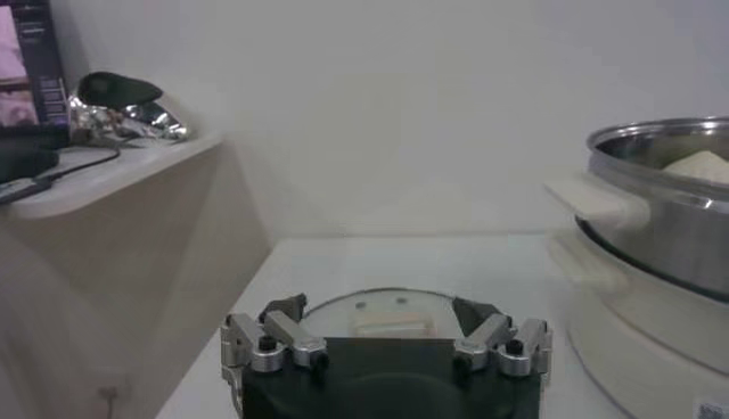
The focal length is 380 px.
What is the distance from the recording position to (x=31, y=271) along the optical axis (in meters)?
0.821

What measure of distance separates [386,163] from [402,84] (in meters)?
0.130

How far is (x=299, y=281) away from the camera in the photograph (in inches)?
22.23

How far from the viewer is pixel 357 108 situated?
614 mm

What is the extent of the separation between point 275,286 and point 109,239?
0.448 meters

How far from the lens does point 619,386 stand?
323 millimetres

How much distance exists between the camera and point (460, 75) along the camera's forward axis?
577mm

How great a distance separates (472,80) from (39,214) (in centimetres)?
56.5

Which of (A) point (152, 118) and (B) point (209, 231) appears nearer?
(A) point (152, 118)

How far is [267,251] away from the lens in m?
0.735

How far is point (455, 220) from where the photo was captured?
2.180 ft

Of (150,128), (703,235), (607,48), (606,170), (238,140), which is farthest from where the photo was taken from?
(238,140)

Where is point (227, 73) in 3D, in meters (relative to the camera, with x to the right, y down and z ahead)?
(-0.230, -0.227, 0.617)

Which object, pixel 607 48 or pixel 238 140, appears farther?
pixel 238 140

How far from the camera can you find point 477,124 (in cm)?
60.1

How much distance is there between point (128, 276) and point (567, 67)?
917mm

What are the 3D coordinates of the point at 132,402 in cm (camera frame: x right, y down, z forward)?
(-59.6, 48.7, 94.5)

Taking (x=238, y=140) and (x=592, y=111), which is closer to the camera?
(x=592, y=111)

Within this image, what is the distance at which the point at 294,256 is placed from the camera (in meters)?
0.637

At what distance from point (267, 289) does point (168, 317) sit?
1.372 ft

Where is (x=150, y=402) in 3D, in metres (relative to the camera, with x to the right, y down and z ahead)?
(-0.545, 0.483, 0.937)

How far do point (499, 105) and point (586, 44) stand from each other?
0.142 m

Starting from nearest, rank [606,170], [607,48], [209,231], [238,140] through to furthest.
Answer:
[606,170], [607,48], [238,140], [209,231]
